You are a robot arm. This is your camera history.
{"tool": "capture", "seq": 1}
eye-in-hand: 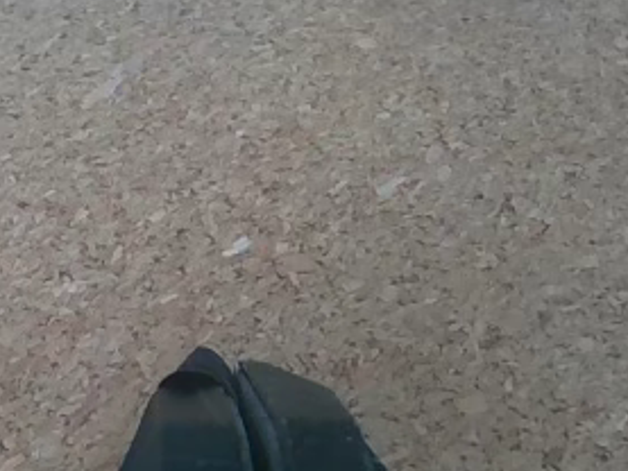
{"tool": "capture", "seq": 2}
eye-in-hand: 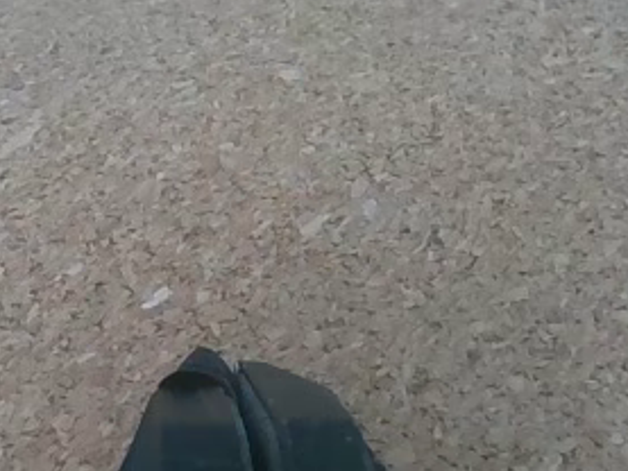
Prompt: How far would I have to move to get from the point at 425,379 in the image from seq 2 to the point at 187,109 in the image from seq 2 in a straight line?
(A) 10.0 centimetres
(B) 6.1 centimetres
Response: (B)

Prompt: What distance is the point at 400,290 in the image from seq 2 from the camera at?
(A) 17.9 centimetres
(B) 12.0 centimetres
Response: (B)

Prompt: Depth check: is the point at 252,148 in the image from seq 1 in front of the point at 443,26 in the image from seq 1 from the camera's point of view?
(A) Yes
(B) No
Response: (A)

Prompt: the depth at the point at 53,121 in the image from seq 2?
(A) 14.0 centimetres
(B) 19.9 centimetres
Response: (A)

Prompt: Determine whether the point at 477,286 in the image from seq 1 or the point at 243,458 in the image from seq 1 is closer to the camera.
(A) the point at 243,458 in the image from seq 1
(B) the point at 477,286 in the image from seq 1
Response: (A)

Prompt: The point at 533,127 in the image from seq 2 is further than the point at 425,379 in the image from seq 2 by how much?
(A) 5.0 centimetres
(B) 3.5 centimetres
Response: (B)

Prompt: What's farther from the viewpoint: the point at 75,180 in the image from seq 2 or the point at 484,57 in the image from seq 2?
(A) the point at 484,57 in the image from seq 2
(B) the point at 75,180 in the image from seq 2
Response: (A)

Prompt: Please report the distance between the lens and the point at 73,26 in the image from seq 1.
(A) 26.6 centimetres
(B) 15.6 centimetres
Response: (B)

